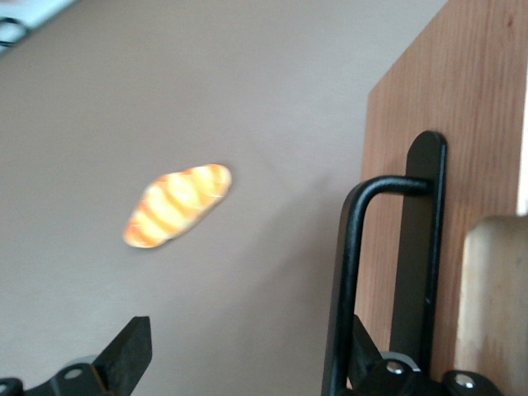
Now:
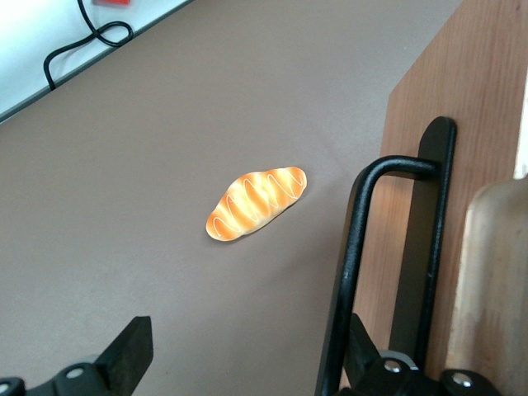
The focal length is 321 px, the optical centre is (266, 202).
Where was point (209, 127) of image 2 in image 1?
[124, 129]
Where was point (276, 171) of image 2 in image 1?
[196, 169]
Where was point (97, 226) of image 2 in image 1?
[10, 245]
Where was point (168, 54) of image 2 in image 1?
[72, 51]
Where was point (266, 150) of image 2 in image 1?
[187, 149]
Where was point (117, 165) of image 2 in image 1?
[26, 177]
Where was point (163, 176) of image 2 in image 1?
[79, 186]
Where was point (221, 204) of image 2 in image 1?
[140, 210]
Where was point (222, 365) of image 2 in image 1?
[160, 374]
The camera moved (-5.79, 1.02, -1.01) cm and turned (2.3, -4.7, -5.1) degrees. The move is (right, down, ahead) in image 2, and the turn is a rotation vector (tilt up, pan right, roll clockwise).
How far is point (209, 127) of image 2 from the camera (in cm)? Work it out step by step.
In image 1: (124, 129)
Lens distortion: small
With the camera's turn undone = (124, 129) rotated by (-2.3, 4.7, 5.1) degrees = (162, 134)
Shift in x = 162 − 209 = -47 px
Pixels from centre = 162 − 266 = -104 px
Depth = (focal length × move right − pixels from centre × move ahead) ÷ shift = (321 × (-5.79) − (-104) × (-1.01)) ÷ (-47) = (-1858.59 − 105.04) ÷ (-47) = -1963.63 ÷ (-47) = 41.8 cm
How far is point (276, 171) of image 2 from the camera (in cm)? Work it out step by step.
In image 1: (196, 169)
Lens distortion: small
With the camera's turn undone = (196, 169) rotated by (-2.3, 4.7, 5.1) degrees = (226, 178)
Shift in x = 226 − 276 = -50 px
Pixels from centre = 226 − 266 = -40 px
Depth = (focal length × move right − pixels from centre × move ahead) ÷ shift = (321 × (-5.79) − (-40) × (-1.01)) ÷ (-50) = (-1858.59 − 40.4) ÷ (-50) = -1898.99 ÷ (-50) = 38.0 cm
